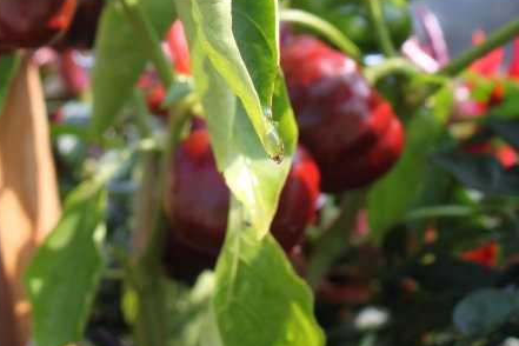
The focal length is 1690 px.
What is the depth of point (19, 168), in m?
0.678
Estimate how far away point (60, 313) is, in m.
0.603
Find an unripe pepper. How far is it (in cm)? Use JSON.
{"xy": [339, 115], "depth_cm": 58.5}
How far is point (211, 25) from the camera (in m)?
0.449
